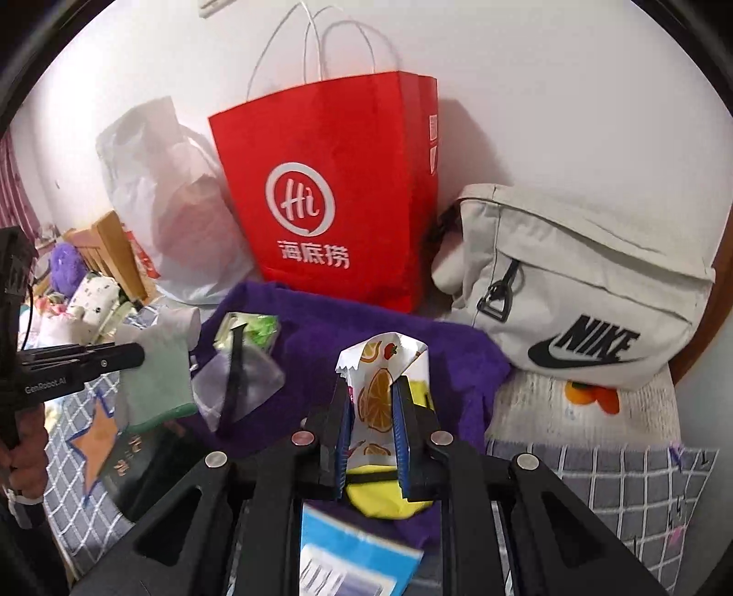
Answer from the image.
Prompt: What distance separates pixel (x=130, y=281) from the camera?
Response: Close to 27.4 inches.

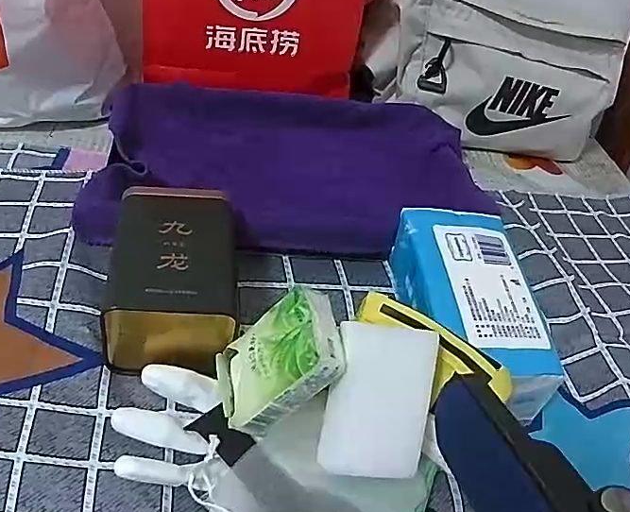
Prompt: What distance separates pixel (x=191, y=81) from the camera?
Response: Close to 23.1 inches.

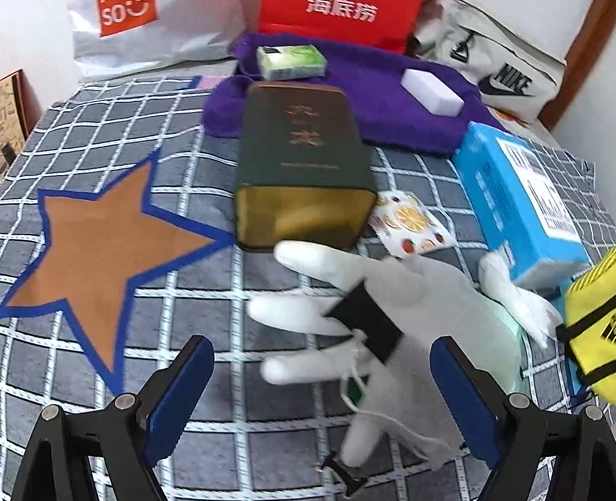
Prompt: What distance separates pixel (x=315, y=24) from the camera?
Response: Close to 13.3 inches.

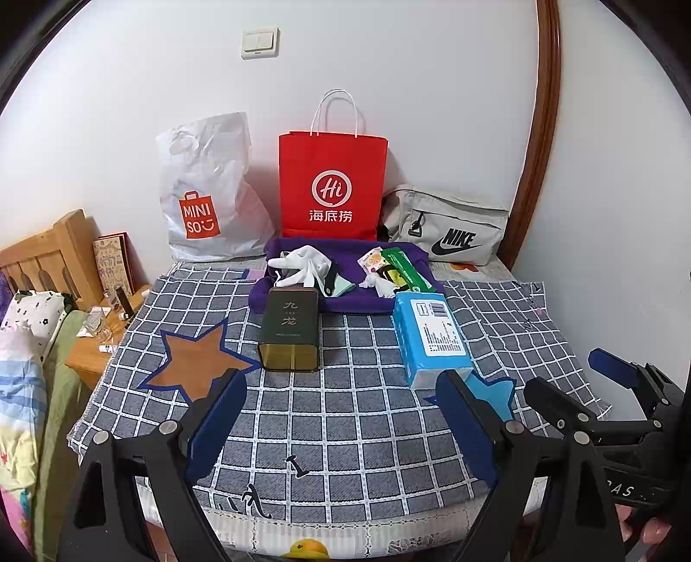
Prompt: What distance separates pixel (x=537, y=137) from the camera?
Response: Close to 20.4 inches.

